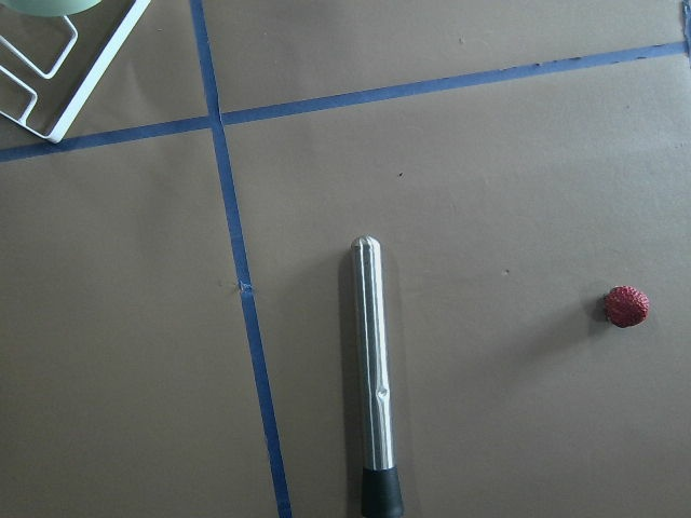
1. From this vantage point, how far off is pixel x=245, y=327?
39.0 centimetres
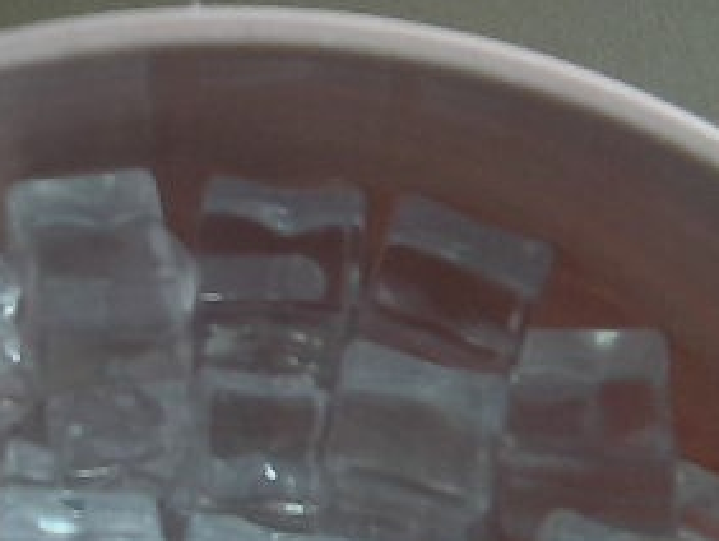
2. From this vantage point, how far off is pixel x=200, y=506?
16.2 centimetres
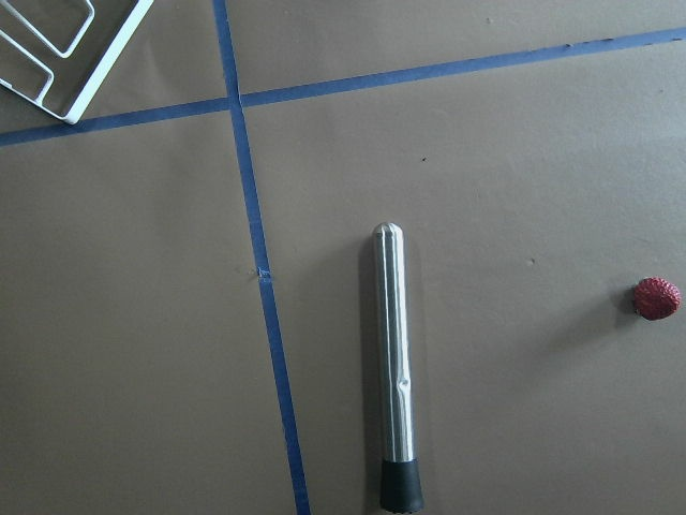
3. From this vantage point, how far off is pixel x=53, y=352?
37.3 centimetres
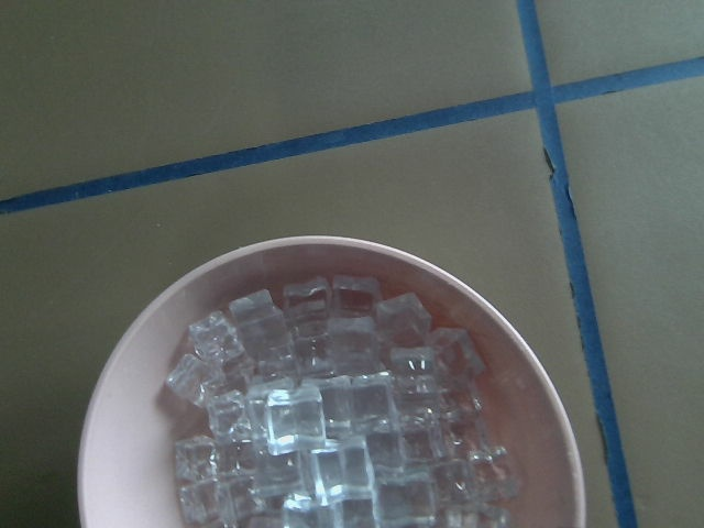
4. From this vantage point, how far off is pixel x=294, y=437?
24.0 centimetres
